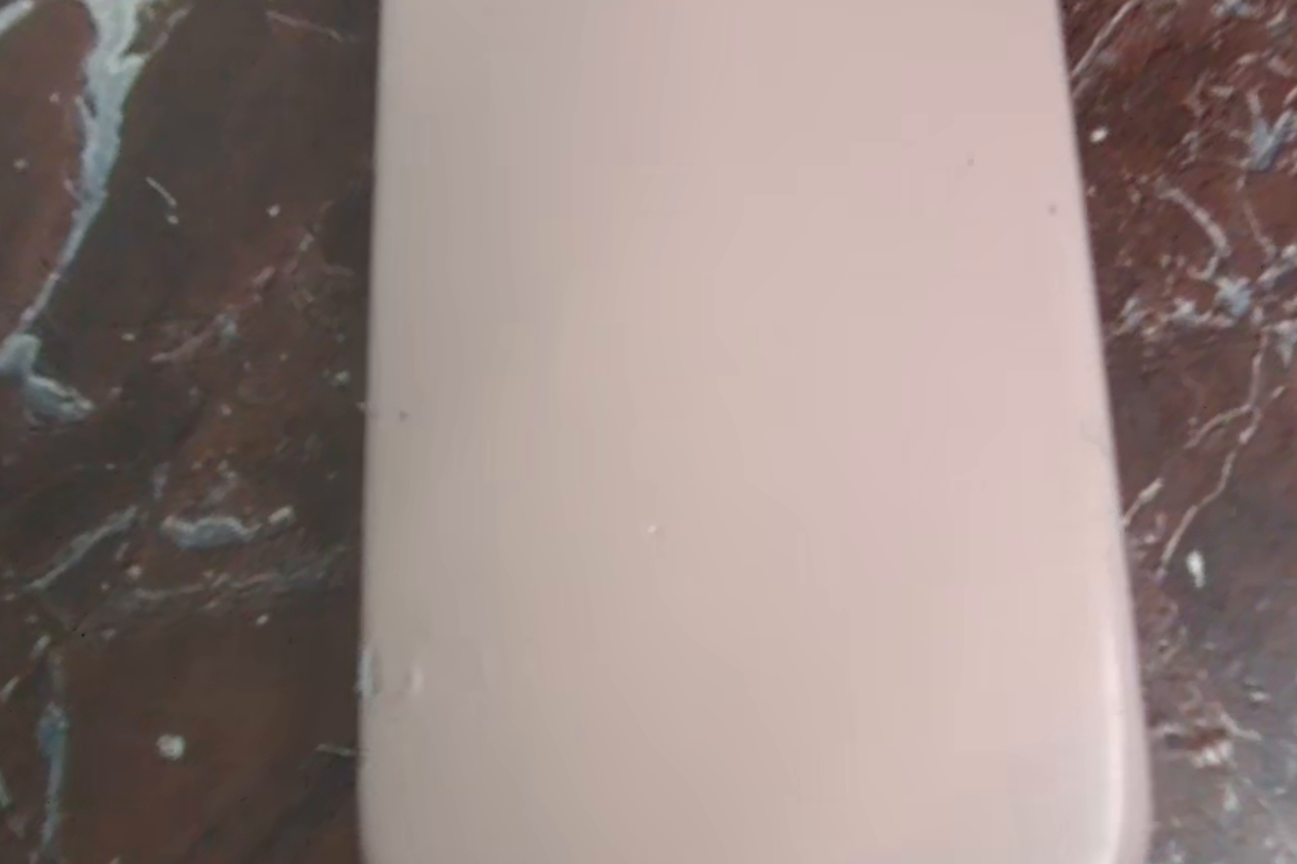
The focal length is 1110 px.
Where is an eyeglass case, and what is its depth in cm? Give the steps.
Pixel: (737, 197)
Edge pixels: (374, 222), (1087, 222)
Size in pixels = 1087 − 374 = 713 px
True size ≈ 6.8 cm
Depth = focal length × true size ÷ size in pixels = 1110 × 6.8 ÷ 713 = 10.6 cm
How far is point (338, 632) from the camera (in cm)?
12.8
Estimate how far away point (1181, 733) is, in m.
0.120
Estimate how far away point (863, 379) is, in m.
0.100
